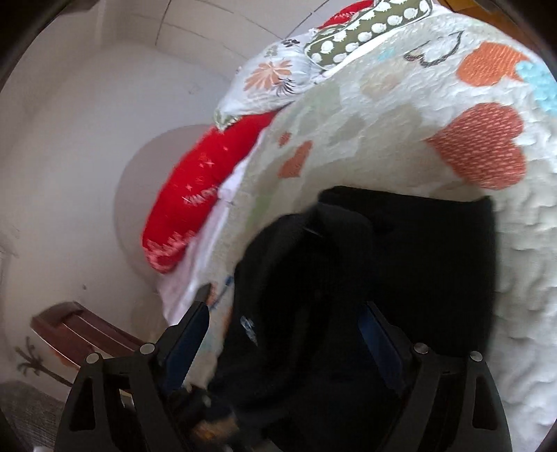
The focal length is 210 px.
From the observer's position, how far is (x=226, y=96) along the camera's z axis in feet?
2.07

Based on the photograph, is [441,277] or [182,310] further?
[182,310]

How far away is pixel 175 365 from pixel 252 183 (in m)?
0.49

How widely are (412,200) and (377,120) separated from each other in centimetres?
14.7

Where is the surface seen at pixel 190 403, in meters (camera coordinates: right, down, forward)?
(-0.069, 0.123, 0.124)

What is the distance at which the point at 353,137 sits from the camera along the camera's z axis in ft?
0.78

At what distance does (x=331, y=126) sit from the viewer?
0.997ft

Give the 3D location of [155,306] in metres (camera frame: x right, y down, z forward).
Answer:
(-0.953, 0.464, 1.417)

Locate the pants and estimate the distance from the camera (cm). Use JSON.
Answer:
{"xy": [418, 250], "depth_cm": 11.2}

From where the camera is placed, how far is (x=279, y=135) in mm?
490

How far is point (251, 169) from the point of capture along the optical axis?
1.801ft

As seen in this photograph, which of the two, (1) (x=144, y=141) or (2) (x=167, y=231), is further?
(1) (x=144, y=141)

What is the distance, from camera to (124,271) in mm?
1302

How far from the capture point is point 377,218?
0.14m

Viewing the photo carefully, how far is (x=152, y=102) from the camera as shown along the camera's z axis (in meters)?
1.42

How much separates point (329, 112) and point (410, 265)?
1.071ft

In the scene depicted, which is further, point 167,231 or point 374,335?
point 167,231

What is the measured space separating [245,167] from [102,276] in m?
1.41
